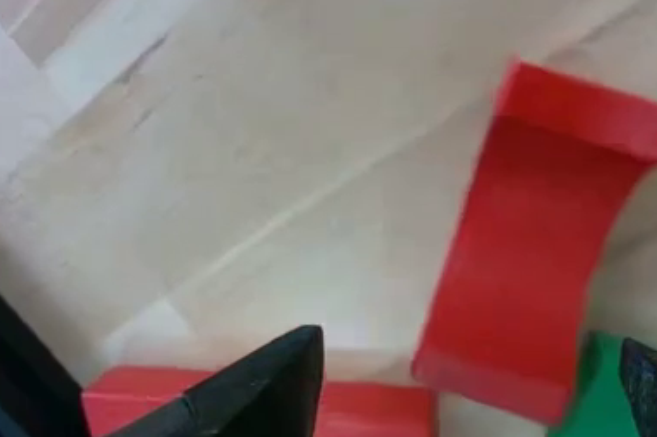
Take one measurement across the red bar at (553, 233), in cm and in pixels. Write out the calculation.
Physical span ≈ 6.1 cm
Opposite edges: (494, 404), (605, 86)
Span in pixels = √((605 - 494)² + (404 - 86)²) = 337 px
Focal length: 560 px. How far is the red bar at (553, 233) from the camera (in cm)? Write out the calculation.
Depth = focal length · physical span / span in pixels = 560 · 6.1 / 337 = 10.1 cm
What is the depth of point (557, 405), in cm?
10.6
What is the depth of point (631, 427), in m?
0.126
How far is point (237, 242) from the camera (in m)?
0.136
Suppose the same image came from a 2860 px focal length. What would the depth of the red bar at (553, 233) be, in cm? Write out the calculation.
Depth = focal length · physical span / span in pixels = 2860 · 6.1 / 337 = 51.8 cm
